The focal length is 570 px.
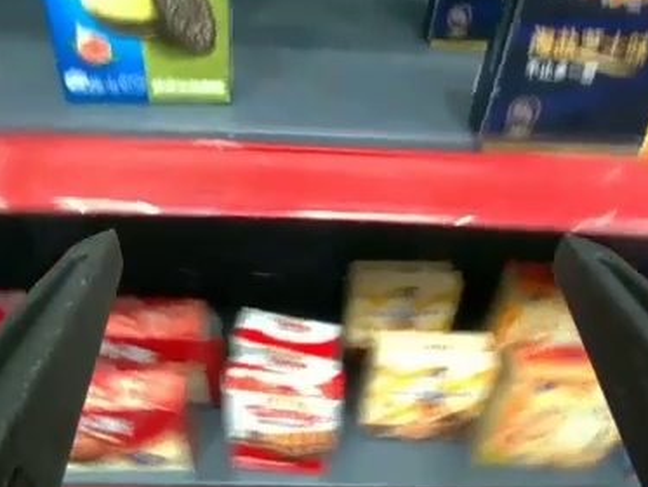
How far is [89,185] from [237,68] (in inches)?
5.32

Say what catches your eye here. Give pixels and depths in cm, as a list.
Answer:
- blue box (134, 23): 30.2 cm

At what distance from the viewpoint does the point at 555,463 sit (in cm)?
68.2

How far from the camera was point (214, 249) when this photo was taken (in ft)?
2.38

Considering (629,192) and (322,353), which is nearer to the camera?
(629,192)

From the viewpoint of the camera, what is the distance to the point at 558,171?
33.4 centimetres

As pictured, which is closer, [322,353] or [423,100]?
[423,100]

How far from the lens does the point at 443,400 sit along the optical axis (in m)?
0.64

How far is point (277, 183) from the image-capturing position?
320mm

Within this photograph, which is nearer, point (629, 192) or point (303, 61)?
point (629, 192)

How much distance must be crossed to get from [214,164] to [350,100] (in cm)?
10.2

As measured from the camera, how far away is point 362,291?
0.67 metres

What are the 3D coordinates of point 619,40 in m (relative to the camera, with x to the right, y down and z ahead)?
(0.145, -0.100, 0.289)

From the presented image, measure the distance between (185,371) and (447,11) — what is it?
444 millimetres

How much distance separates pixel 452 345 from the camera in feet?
2.01

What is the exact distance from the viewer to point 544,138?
0.33 meters

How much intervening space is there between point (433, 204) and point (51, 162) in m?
0.22

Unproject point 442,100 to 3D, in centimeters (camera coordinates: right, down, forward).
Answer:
(7.5, -9.3, 37.5)
